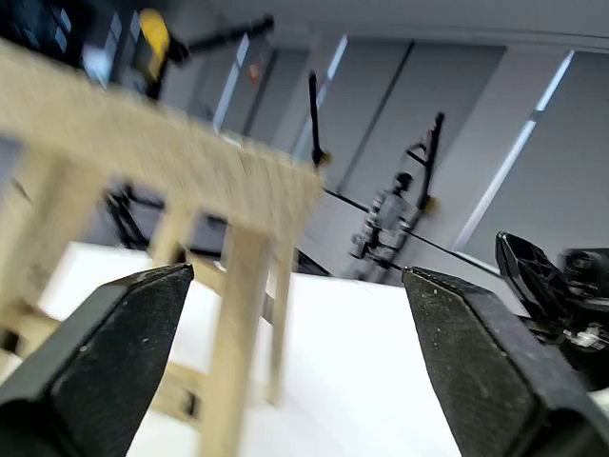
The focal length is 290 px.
The point at (158, 307) appears at a camera distance of 8 centimeters.
Going straight from the point at (418, 299) to the point at (488, 368) covers 3 centimeters.
For the point at (467, 311) versus the point at (418, 299), closer to the camera is the point at (467, 311).
From the viewpoint of this photo, the point at (540, 363) is 5 centimeters away.
Measured from the camera, the point at (105, 306) is 6 centimeters away.
The depth of the point at (488, 368) is 6 centimeters.
In camera coordinates, the point at (469, 384) has a depth of 6 centimeters.
